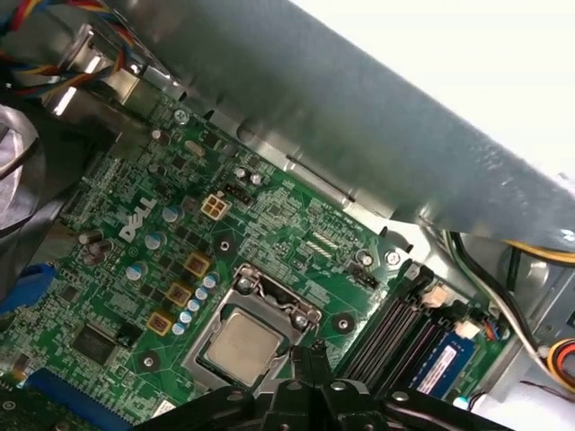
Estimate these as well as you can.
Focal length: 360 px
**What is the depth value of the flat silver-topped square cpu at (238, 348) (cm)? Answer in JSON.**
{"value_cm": 18.5}

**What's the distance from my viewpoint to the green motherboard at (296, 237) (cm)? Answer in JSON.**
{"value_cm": 18.8}

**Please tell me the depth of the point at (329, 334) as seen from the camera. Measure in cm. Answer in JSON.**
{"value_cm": 19.0}

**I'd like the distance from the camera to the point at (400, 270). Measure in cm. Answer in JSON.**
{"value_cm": 18.9}

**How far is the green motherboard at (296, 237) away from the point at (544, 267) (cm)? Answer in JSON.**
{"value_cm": 14.3}

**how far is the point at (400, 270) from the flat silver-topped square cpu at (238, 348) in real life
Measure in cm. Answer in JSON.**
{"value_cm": 9.5}

